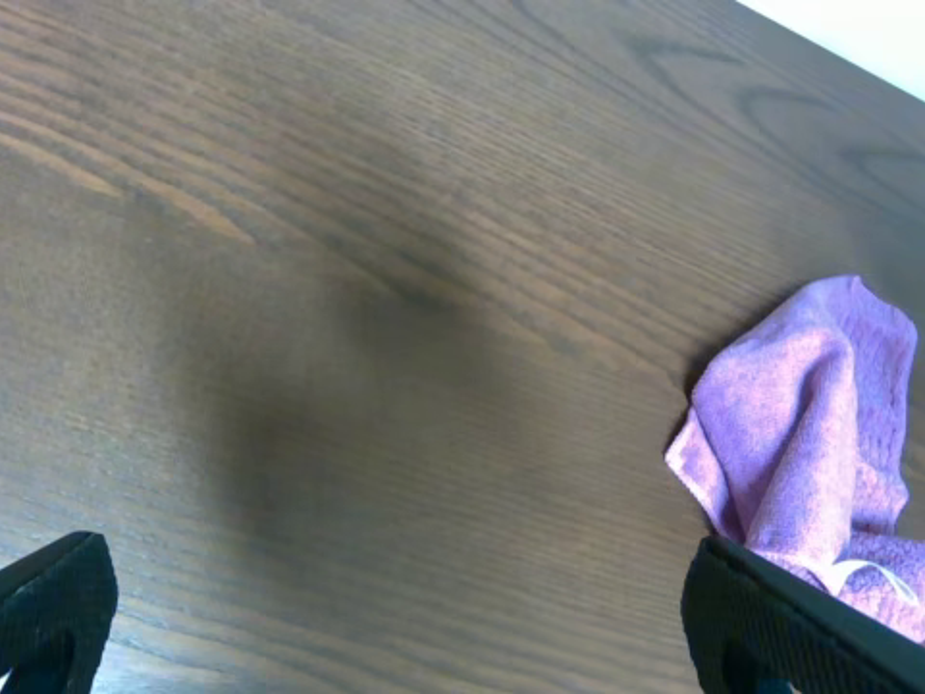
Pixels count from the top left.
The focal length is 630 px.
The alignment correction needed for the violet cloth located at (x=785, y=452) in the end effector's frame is 8.1 inches to the right and 4.7 inches down.
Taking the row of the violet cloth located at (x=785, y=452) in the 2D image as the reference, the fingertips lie below it.
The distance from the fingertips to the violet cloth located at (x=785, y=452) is 12.2 inches.
